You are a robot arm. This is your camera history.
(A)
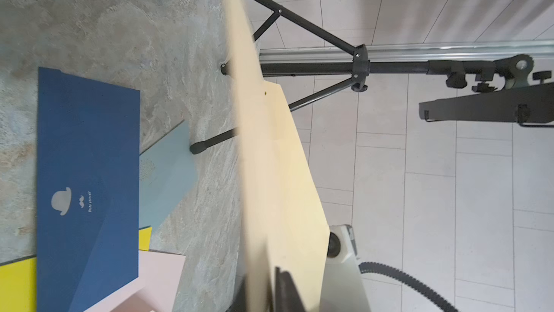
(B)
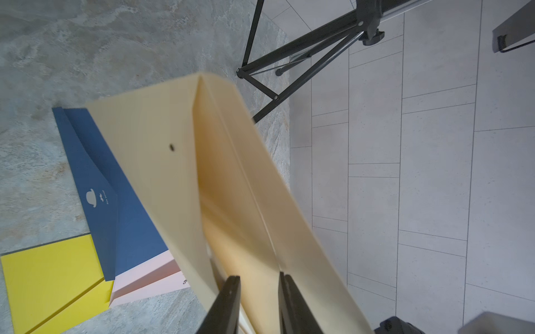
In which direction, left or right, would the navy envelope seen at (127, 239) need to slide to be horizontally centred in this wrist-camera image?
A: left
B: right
B
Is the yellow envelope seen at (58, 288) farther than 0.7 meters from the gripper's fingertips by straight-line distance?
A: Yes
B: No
B
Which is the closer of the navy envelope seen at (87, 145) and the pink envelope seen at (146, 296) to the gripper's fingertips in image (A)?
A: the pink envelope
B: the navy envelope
B
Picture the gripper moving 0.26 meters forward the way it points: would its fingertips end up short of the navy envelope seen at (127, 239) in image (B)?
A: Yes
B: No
B
